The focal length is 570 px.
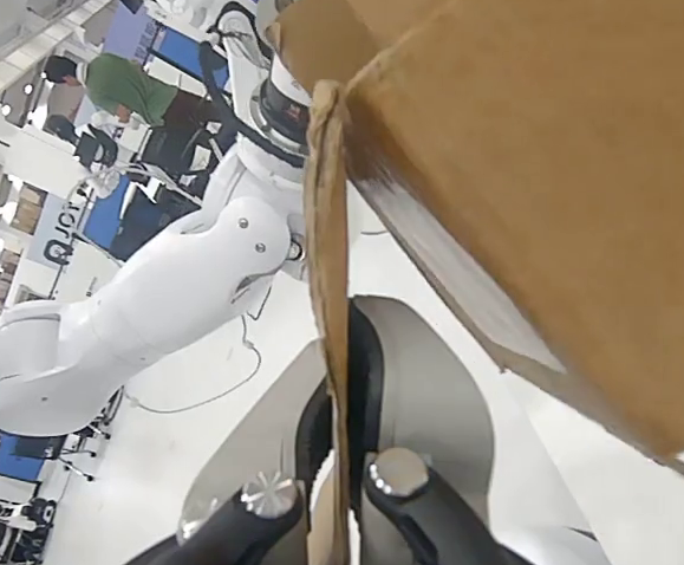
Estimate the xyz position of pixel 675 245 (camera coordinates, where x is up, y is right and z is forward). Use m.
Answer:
(0.005, 0.050, 0.087)

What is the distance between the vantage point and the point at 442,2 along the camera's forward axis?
8.4 centimetres

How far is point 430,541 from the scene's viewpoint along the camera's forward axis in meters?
0.074

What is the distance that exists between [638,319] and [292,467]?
5.8 centimetres

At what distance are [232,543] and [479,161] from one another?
0.064 metres

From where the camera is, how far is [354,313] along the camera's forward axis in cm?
11.8

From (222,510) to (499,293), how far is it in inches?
2.13

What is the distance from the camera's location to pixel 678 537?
0.877ft

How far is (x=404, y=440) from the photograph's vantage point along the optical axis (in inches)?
3.77

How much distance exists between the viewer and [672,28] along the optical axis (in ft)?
0.277

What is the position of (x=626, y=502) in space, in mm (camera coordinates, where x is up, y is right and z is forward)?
(-117, 154, 296)

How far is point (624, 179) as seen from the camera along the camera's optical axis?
3.37 inches

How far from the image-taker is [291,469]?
8.9 cm

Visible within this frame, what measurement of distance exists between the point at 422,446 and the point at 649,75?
65 mm

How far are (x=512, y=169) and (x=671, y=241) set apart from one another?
0.027 metres

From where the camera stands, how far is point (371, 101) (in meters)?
0.084

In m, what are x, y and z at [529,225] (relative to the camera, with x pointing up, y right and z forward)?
(0.008, 0.028, 0.084)
